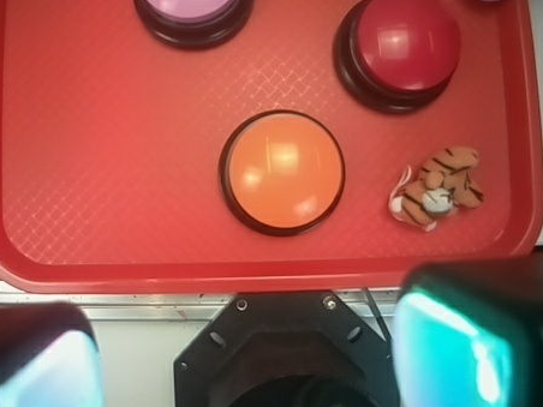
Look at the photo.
Q1. i need the depth for the orange button at (282, 168)
A1. 25.9 centimetres.

Q2. Kindly provide the distance between the orange button at (282, 168) and the red-domed button at (406, 41).
A2. 11.8 centimetres.

Q3. Distance from camera to the red tray at (69, 229): does it exceed 12 centimetres? Answer yes or no.
A3. Yes.

Q4. Is the camera more than 64 centimetres away from pixel (61, 163)? Answer yes or no.
A4. No.

Q5. What's the camera's distance to the red-domed button at (406, 41)?
A5. 25.8 centimetres.

Q6. Along the viewing direction, how far away is the tiger toy at (439, 189)?
A6. 26.4 centimetres.

Q7. What's the distance from my viewpoint to pixel (234, 160)?
A7. 26.0 centimetres.

